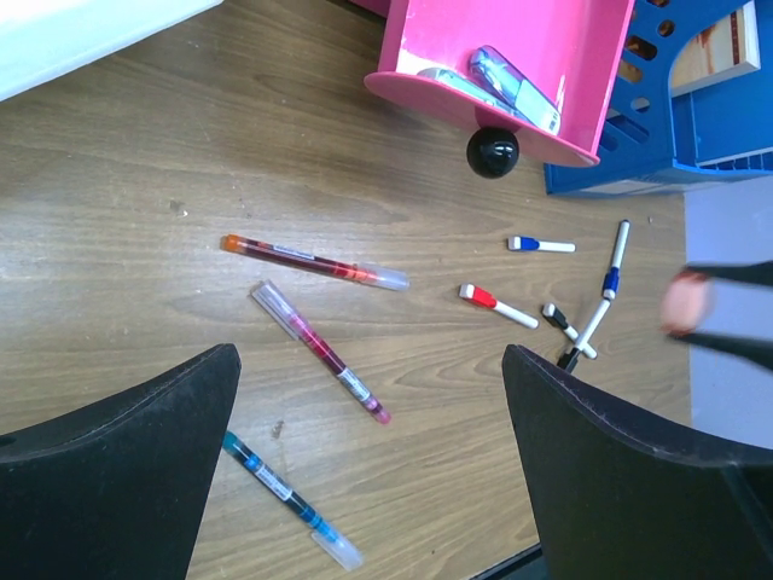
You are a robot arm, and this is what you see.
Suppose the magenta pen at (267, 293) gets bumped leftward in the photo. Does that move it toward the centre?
no
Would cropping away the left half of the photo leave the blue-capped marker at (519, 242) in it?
yes
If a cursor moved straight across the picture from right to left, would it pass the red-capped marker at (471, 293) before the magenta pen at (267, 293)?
yes
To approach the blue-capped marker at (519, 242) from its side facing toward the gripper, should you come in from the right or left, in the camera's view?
left
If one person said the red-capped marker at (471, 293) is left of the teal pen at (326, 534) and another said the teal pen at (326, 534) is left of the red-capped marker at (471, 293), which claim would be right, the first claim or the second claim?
the second claim
